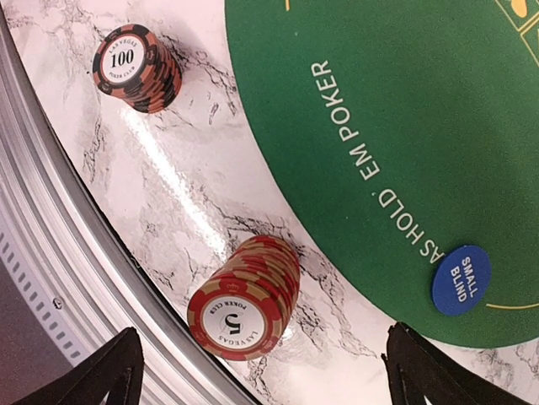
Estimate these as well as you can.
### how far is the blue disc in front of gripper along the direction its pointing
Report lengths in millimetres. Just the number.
51

